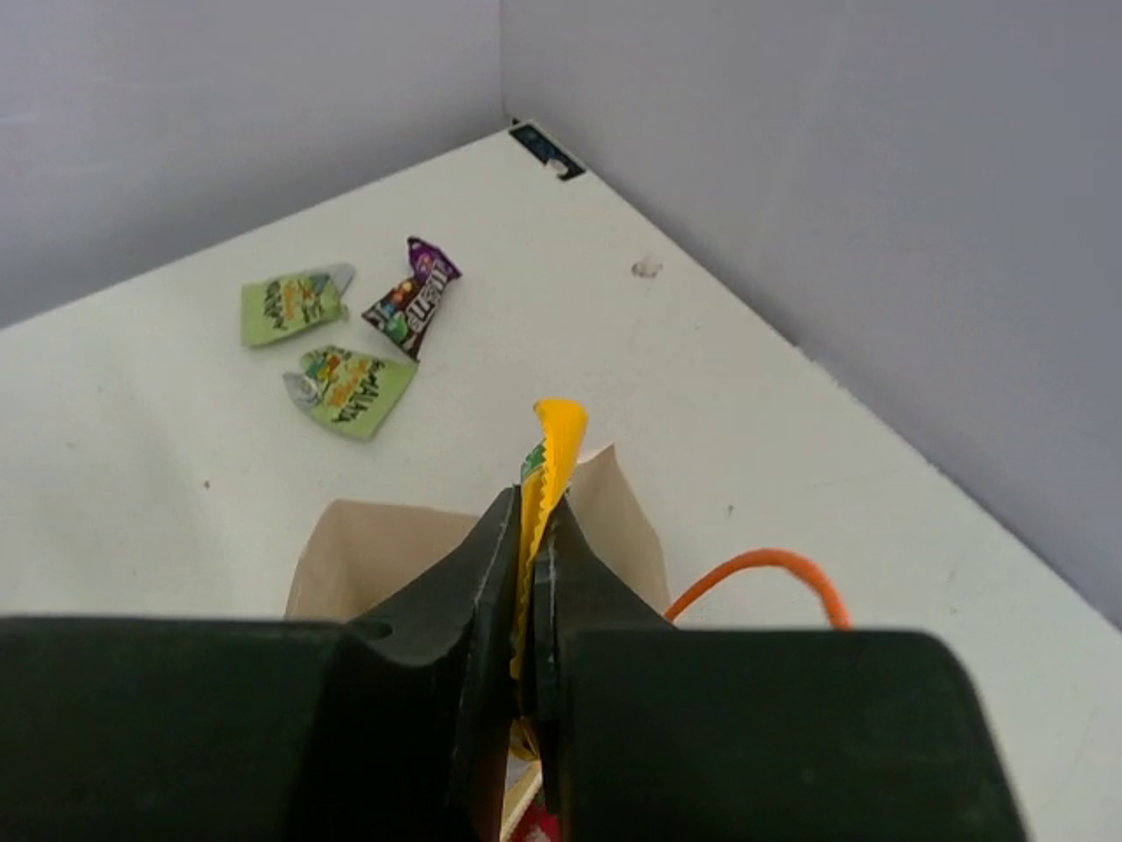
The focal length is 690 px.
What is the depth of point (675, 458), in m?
0.567
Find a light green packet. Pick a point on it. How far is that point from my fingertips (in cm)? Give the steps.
Where the fingertips would meet: pixel (532, 507), depth ≈ 14.9 cm
Light green packet: pixel (283, 306), depth ≈ 62.2 cm
Ahead = object depth - fingertip depth = 62.2 - 14.9 = 47.3 cm
Right of the fingertips ≈ -24.7 cm
Down from the fingertips ≈ -13.0 cm
Total distance = √(ahead² + right² + down²) = √(47.3² + (-24.7)² + (-13.0)²) = 54.9 cm
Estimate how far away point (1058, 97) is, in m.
0.390
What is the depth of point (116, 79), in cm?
56.6
